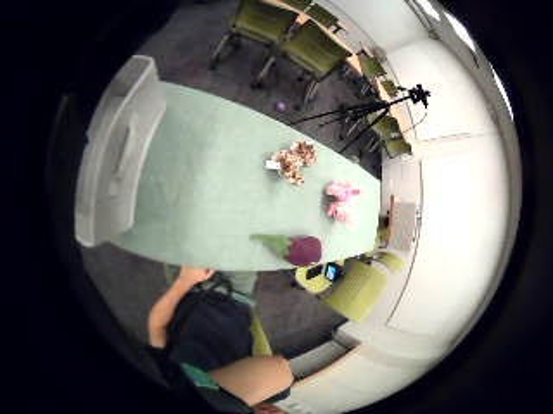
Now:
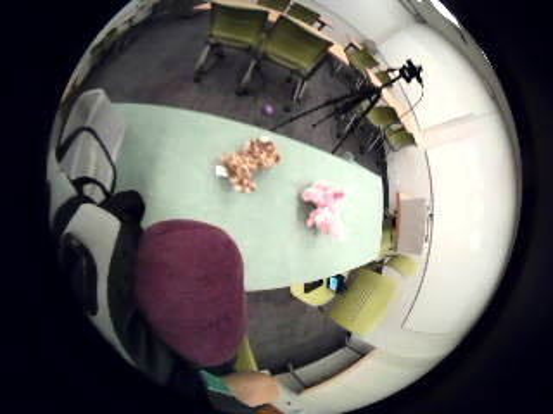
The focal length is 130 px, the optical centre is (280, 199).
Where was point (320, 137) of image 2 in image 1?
[325, 136]
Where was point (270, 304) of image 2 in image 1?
[268, 292]
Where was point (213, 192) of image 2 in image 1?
[262, 181]
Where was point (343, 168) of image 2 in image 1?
[354, 170]
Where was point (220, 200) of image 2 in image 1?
[267, 189]
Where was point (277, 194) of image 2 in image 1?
[308, 187]
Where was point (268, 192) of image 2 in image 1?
[302, 185]
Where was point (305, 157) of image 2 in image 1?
[328, 159]
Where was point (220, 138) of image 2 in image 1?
[269, 135]
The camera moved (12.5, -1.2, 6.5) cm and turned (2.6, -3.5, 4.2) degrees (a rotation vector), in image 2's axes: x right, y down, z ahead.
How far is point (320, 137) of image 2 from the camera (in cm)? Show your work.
Match in image 1: (325, 136)
Lens distortion: too large to triangulate
Depth ≈ 144.9 cm
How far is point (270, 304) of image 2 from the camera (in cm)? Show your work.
Match in image 1: (268, 292)
Lens distortion: too large to triangulate
Depth ≈ 113.4 cm
